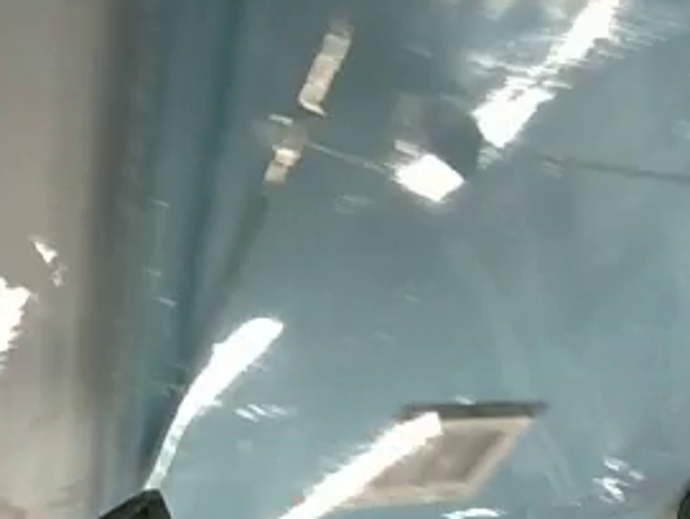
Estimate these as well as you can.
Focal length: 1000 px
What's the camera's distance to the point at (665, 13) in millimeters? Return JSON. -> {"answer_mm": 126}
What's the camera's distance to the point at (632, 87) in millimeters? Return JSON. -> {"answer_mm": 133}
What's the camera's distance to the blue book seen at (594, 146) in millimeters? Return JSON. -> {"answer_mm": 140}
What's the camera's distance to the point at (103, 62) in millimeters? Return JSON. -> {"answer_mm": 121}
